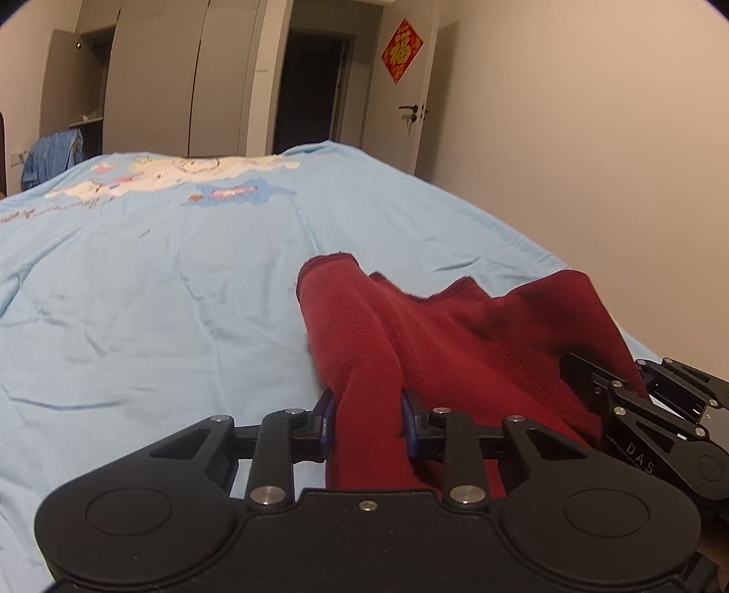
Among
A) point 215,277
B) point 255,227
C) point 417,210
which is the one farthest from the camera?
point 417,210

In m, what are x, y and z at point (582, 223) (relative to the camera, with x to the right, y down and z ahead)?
(1.028, -0.450, 1.394)

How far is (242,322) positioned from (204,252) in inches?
7.08

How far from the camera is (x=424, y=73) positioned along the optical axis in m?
1.849

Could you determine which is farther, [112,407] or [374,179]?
[374,179]

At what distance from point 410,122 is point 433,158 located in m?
0.494

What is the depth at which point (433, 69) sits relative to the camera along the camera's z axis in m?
2.303

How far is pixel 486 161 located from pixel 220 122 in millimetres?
2095

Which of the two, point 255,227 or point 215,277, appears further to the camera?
point 255,227

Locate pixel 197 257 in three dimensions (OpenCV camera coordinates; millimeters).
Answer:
(-226, -75, 393)

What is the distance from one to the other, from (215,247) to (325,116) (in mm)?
4419

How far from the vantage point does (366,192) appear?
0.761 m

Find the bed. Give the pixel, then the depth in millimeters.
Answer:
(160, 297), 310 millimeters

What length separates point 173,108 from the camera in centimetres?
204.6

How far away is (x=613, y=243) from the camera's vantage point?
1.244m

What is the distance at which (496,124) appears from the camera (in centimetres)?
181.9

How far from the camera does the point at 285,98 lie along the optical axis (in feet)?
11.682

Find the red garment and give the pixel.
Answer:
[456, 338]

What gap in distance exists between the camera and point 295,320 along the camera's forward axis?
31.1 cm
